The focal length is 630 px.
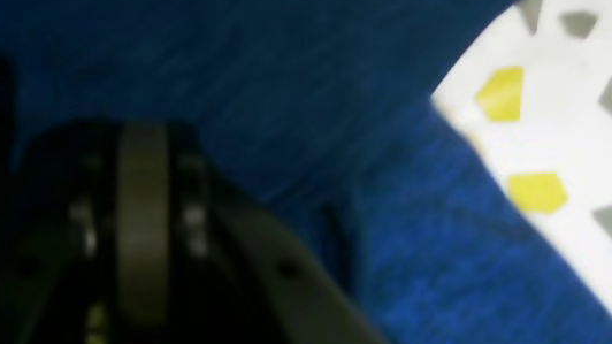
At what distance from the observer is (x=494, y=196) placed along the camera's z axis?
0.513 feet

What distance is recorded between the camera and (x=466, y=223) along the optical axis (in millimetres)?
151

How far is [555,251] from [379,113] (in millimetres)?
60

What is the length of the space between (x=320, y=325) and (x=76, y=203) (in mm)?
41

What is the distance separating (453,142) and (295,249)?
0.241 ft

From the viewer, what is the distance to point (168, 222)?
9.3 centimetres

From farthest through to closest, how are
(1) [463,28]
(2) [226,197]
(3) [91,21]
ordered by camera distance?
(1) [463,28], (3) [91,21], (2) [226,197]

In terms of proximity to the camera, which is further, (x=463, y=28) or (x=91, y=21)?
(x=463, y=28)

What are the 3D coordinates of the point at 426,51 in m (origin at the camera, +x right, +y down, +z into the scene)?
(0.023, -0.024, 0.142)

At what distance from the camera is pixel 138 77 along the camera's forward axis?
4.69 inches

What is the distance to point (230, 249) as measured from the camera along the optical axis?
3.47 inches

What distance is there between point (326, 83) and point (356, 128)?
11mm

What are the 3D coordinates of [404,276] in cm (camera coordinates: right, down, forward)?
(1.9, 2.2, 13.8)

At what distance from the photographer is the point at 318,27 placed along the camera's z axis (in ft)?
0.422

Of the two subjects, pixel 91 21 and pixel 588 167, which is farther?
pixel 588 167

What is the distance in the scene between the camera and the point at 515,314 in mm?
157

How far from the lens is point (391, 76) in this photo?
134 mm

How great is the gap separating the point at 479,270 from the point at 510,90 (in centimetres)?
4.1

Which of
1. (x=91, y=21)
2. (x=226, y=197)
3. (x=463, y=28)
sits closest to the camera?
(x=226, y=197)

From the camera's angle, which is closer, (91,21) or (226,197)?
(226,197)

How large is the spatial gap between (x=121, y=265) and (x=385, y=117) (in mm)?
65

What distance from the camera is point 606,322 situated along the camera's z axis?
167 millimetres

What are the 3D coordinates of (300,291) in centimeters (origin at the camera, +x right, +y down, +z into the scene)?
(-0.1, 1.5, 8.0)
